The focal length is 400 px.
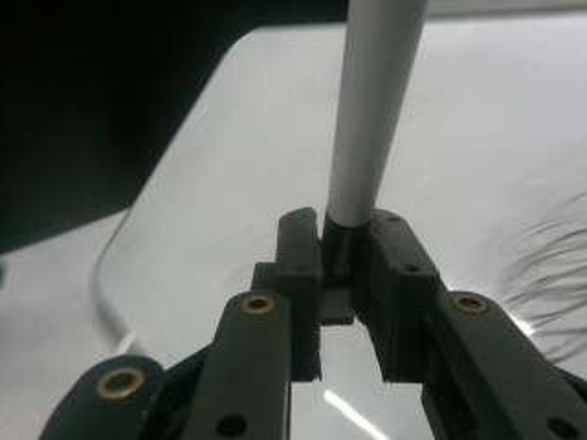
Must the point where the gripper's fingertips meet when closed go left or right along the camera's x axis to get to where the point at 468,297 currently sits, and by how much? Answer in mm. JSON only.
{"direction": "right", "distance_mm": 20}

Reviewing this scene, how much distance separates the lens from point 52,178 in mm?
523

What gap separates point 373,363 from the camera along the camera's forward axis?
0.18m

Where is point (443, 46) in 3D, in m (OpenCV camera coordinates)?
(0.092, -0.106, 0.241)

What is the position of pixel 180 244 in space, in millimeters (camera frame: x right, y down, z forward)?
(-89, 20, 317)

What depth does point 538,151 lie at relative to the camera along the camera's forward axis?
18.0cm

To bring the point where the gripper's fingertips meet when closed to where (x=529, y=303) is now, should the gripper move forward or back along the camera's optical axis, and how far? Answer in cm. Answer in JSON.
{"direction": "forward", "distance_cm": 4.4}

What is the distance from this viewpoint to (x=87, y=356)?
1.116ft

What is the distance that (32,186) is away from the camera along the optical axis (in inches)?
20.43

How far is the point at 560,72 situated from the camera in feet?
0.62

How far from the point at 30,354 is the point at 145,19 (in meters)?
0.38

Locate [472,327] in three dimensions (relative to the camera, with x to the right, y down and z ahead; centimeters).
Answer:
(2.9, 1.7, 6.3)

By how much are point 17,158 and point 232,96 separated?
0.32 metres

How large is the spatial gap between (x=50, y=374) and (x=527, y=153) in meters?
0.37

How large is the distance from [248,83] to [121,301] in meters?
0.22

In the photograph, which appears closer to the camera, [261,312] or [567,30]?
[261,312]

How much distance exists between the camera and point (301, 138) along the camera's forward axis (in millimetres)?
283

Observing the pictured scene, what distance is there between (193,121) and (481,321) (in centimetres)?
36.8

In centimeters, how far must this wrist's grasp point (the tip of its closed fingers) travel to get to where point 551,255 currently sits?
10.5

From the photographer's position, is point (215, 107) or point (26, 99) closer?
point (215, 107)

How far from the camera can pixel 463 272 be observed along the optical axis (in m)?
0.18

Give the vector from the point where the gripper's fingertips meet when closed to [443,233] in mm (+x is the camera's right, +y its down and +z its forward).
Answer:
(61, 0, 79)

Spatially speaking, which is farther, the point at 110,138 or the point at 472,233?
the point at 110,138

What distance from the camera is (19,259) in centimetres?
50.0

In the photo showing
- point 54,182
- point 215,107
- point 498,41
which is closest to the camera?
point 498,41

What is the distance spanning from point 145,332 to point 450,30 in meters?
0.29

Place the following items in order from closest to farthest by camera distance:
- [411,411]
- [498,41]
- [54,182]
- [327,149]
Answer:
[411,411] → [498,41] → [327,149] → [54,182]
